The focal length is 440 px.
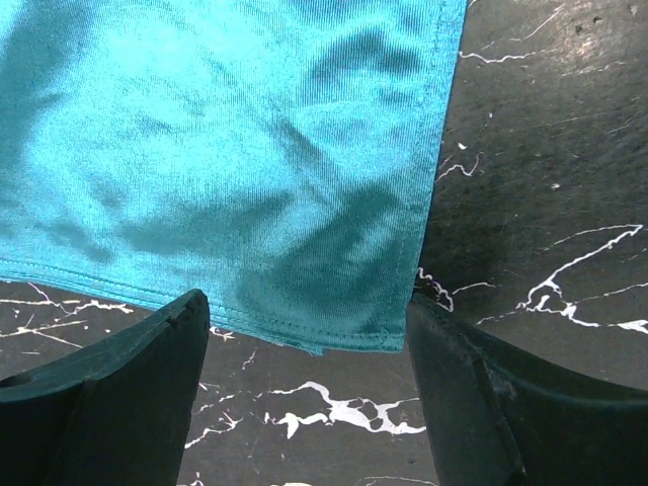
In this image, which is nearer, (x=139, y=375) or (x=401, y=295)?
(x=139, y=375)

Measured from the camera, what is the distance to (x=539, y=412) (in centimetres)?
6.3

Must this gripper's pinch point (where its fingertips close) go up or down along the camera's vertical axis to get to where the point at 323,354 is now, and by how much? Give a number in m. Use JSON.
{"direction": "down", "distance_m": 0.024}

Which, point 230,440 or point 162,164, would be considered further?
point 230,440

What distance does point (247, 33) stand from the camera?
0.13 m

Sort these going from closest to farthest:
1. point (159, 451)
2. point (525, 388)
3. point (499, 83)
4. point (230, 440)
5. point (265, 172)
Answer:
1. point (525, 388)
2. point (159, 451)
3. point (499, 83)
4. point (265, 172)
5. point (230, 440)

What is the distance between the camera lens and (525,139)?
0.13 meters

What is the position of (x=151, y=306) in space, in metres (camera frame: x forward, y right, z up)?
(0.177, -0.071, -0.026)

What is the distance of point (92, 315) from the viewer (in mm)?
188

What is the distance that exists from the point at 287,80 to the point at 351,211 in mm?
46

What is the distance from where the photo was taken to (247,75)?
0.14 metres

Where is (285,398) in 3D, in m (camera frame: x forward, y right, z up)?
(0.179, -0.016, -0.064)

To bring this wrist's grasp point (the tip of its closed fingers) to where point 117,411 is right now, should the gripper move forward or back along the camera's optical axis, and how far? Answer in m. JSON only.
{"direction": "back", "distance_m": 0.070}

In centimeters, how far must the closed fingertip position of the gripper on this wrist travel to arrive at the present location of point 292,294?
1.3

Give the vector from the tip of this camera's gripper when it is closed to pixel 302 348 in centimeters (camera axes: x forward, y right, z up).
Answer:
(1.9, -0.2, -2.2)

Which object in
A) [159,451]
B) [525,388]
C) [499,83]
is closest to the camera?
[525,388]

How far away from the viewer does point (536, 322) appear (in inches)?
5.70

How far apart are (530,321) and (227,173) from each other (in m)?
0.11

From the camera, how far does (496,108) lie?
12.6 cm

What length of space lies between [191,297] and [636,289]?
0.447 feet

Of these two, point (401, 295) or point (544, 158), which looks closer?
point (544, 158)

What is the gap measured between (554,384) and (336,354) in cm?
10.0

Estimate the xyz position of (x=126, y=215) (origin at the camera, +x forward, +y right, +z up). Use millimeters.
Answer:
(166, -76, 11)

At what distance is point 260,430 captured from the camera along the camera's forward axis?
0.19 m

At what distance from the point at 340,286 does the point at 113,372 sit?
8.8 centimetres

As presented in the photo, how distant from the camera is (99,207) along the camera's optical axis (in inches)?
6.61

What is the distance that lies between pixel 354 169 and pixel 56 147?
0.378 ft
